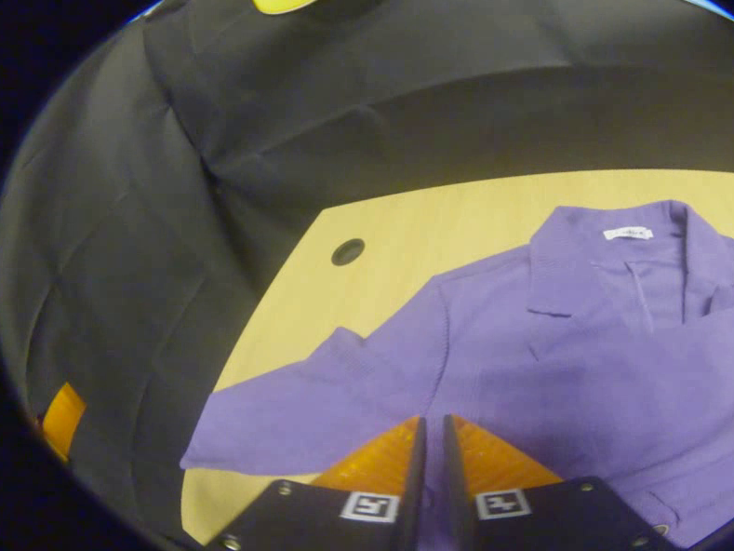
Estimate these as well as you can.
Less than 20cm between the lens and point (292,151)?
no
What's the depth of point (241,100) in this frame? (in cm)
roughly 43.7cm
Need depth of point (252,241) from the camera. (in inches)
roughly 24.6in
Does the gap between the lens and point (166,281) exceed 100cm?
no
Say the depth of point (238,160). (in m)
roughly 0.518m
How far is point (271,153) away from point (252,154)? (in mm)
roughly 39mm
